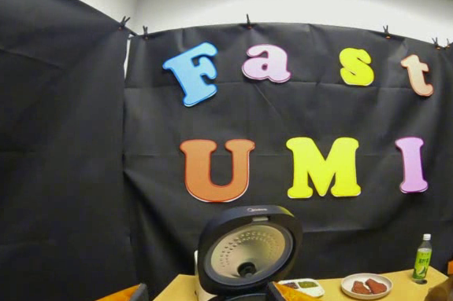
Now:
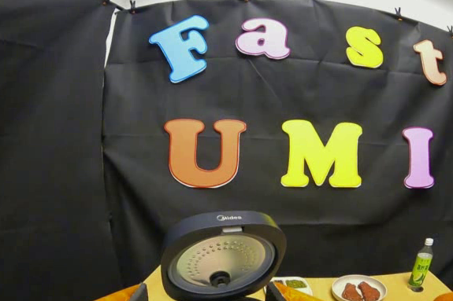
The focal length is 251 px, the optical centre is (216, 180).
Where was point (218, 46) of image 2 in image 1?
[226, 72]
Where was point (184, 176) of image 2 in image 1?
[200, 192]
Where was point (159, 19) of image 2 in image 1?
[171, 45]
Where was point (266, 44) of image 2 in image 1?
[269, 69]
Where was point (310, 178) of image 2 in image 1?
[314, 190]
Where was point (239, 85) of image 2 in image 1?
[246, 107]
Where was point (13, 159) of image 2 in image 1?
[40, 172]
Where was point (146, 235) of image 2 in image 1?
[163, 248]
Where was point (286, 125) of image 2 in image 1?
[290, 142]
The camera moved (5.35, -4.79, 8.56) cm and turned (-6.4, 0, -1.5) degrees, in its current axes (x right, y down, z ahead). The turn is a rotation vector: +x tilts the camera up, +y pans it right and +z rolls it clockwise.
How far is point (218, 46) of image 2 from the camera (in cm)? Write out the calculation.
In image 1: (226, 72)
Lens distortion: too large to triangulate
Depth ≈ 87.7 cm
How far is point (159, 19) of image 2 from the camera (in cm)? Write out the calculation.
In image 1: (171, 45)
Lens distortion: too large to triangulate
Depth ≈ 87.7 cm
